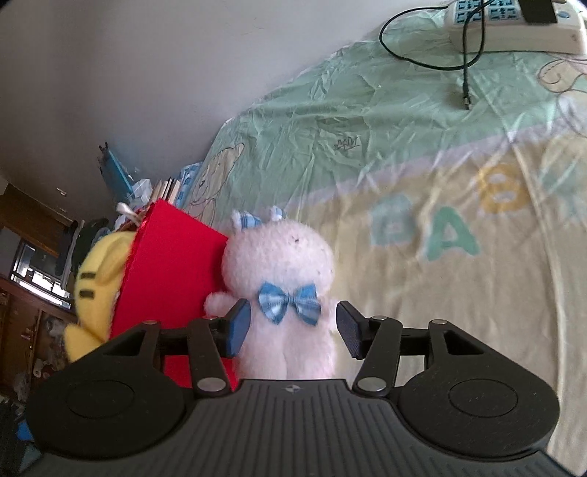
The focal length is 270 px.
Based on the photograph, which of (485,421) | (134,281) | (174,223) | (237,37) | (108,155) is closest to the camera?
(485,421)

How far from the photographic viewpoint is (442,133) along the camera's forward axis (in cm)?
18.6

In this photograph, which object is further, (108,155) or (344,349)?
(108,155)

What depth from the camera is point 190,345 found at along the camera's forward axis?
0.240 ft

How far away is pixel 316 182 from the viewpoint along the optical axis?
0.884 ft

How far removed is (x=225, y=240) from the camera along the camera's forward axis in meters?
0.21

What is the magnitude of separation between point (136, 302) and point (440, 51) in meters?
0.37

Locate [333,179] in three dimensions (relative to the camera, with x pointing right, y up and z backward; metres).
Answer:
(0.038, 0.055, -0.254)

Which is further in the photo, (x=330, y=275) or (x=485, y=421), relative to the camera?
(x=330, y=275)

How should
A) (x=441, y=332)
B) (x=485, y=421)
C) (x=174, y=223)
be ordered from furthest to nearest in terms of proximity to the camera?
(x=174, y=223) → (x=441, y=332) → (x=485, y=421)

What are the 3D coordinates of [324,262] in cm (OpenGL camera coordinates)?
(2.0, -1.6, -17.5)

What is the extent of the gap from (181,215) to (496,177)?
221 millimetres

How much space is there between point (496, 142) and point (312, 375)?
0.20m

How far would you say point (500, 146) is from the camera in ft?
0.48

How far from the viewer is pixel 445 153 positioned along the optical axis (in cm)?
17.7

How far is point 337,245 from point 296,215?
0.07m

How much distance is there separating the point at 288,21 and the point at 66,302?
14.706 ft

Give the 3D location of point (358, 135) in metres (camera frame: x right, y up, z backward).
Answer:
(0.065, 0.103, -0.257)

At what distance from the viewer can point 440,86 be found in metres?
0.20

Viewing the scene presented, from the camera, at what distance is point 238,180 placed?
39.7 centimetres

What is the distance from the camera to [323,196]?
25.3 centimetres

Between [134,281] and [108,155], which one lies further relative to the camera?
[108,155]

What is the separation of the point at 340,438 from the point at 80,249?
3.468ft
